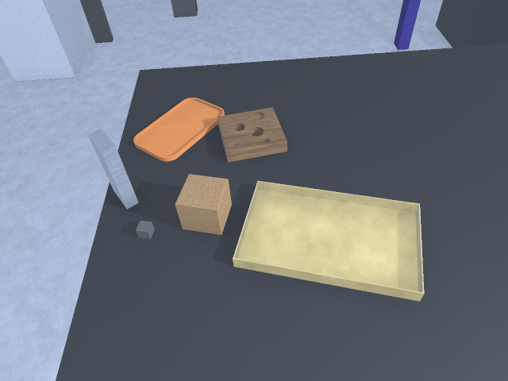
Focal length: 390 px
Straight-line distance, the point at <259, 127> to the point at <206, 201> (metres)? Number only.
0.26

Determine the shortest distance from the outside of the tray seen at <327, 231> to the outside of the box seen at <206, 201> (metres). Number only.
0.04

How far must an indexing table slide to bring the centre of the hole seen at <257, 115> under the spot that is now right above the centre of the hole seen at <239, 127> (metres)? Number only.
0.05

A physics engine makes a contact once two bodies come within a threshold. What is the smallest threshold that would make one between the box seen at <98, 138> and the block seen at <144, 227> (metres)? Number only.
0.06

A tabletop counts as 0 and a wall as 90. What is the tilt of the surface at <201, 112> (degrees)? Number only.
0

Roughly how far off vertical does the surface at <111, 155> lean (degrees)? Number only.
0

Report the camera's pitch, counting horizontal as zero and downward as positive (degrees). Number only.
48

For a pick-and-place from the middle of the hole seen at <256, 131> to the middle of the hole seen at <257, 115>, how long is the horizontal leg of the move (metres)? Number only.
0.05

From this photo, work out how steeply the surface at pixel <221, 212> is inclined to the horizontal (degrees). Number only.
90

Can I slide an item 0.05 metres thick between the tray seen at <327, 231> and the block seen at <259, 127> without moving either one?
yes

